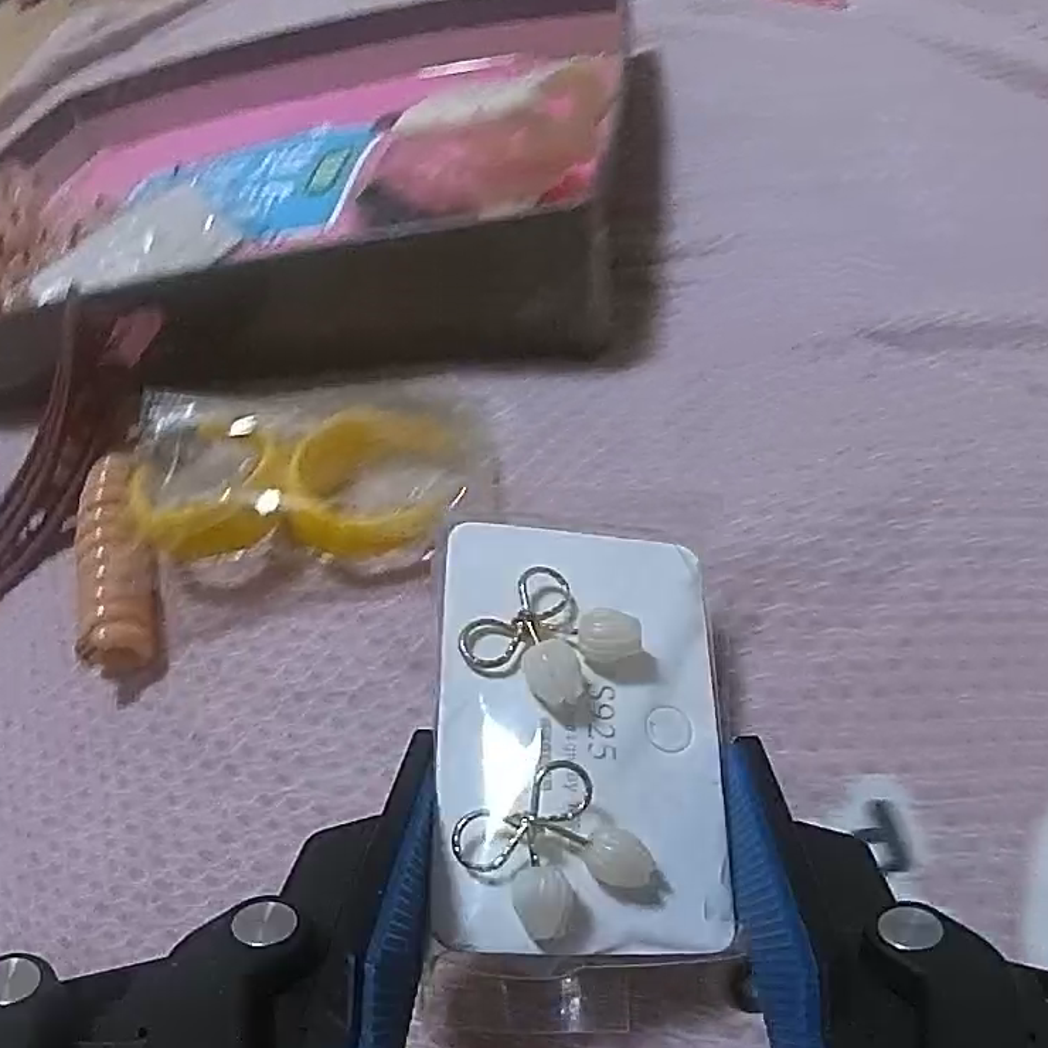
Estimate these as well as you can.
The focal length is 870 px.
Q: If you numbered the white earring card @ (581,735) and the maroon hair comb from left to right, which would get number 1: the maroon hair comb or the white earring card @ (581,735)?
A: The maroon hair comb
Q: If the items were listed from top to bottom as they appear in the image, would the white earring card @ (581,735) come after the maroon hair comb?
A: Yes
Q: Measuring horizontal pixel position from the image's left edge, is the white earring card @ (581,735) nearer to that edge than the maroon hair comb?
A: No
